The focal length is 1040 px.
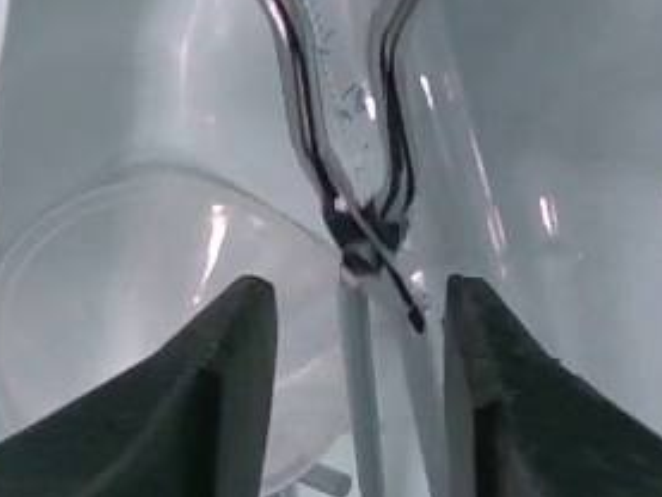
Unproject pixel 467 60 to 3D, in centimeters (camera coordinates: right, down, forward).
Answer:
(2.2, -3.1, 16.7)

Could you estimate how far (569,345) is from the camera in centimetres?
18.8

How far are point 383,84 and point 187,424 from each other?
83 mm

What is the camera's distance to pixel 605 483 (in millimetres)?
73

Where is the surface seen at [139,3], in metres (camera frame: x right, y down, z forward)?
(-0.032, -0.042, 0.178)

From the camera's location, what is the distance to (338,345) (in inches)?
7.90

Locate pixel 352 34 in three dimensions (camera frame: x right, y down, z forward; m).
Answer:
(0.004, -0.036, 0.172)

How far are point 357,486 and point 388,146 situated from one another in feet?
0.264

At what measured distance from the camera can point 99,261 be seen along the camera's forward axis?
19.9 centimetres

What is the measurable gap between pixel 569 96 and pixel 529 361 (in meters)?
0.071

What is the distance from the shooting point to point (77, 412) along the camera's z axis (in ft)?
0.319

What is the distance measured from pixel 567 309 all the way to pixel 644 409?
0.081 feet

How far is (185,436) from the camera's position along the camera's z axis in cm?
10.7

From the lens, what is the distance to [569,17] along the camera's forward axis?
158mm

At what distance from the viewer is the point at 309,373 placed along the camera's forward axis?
20.6 cm

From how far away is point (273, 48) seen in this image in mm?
181
